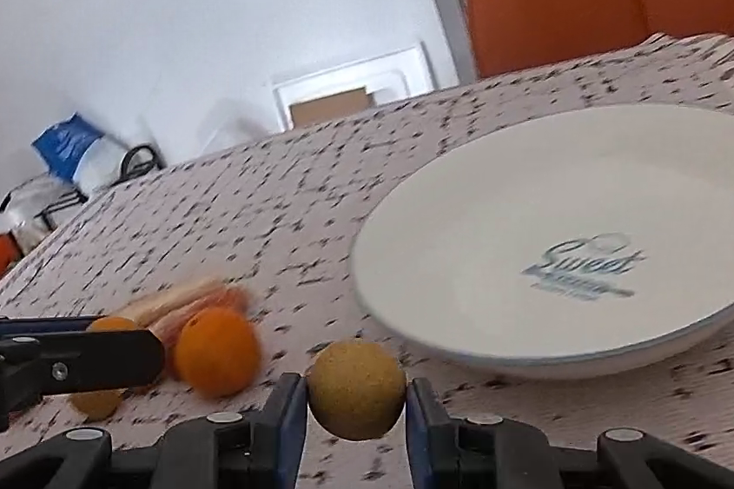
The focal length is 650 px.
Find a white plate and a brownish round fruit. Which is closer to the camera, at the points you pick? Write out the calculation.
White plate: pixel (585, 243), depth ≈ 29.4 cm
Brownish round fruit: pixel (353, 376), depth ≈ 13.0 cm
Comparison: 13.0 < 29.4
Answer: brownish round fruit
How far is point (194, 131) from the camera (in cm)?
204.8
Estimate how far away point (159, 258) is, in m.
0.460
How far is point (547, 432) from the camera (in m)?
0.212
